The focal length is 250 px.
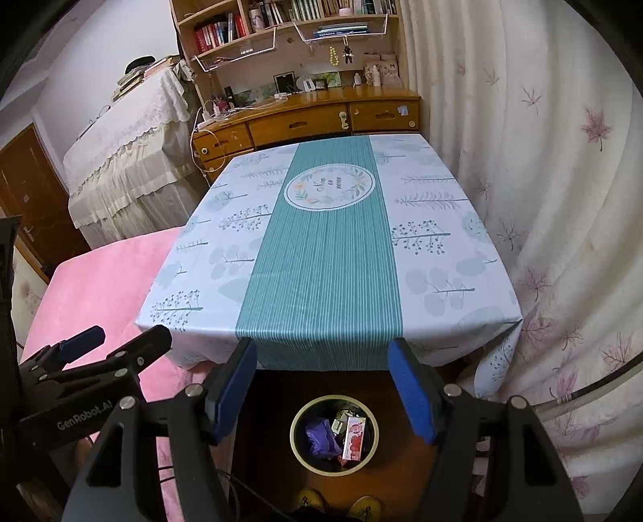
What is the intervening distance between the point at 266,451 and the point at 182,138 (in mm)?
1598

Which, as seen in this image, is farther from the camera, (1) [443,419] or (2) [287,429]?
(2) [287,429]

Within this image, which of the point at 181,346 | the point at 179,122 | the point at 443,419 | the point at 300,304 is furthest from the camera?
the point at 179,122

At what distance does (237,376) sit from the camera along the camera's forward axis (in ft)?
0.29

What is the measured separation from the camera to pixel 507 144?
391 mm

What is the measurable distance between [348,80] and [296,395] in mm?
1726

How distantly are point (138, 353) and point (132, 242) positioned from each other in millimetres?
1018

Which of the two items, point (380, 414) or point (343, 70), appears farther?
point (343, 70)

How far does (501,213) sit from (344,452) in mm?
779

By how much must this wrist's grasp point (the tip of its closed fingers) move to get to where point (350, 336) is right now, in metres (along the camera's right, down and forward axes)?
(0.034, 0.040, 0.179)

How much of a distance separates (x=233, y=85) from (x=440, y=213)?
1.60 m

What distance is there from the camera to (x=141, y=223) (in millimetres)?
1324

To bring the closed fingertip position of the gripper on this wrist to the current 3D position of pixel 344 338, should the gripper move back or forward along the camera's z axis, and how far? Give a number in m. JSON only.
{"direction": "forward", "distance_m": 0.180}

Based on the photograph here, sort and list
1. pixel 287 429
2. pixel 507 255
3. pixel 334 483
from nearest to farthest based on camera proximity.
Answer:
pixel 507 255, pixel 334 483, pixel 287 429

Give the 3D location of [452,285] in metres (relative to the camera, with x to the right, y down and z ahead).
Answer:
(0.186, 0.012, 0.318)

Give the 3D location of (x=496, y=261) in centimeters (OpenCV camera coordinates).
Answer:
(28.1, -2.5, 32.6)

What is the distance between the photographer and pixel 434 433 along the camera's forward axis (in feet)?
0.20

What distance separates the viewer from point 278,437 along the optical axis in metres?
0.77

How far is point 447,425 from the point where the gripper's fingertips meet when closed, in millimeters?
80

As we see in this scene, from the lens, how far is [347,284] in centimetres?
35.1

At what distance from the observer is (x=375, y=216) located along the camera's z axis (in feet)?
1.42

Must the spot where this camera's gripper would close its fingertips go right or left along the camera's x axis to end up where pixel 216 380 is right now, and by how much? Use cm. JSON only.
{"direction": "left", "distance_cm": 4.1}

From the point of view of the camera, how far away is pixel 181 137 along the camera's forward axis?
3.512ft

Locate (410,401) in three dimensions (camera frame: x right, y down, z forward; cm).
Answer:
(3.4, 4.9, 8.4)

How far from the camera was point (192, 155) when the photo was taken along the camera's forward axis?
116.4 centimetres

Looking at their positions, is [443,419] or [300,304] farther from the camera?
[300,304]

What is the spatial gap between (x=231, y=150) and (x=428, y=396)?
1355mm
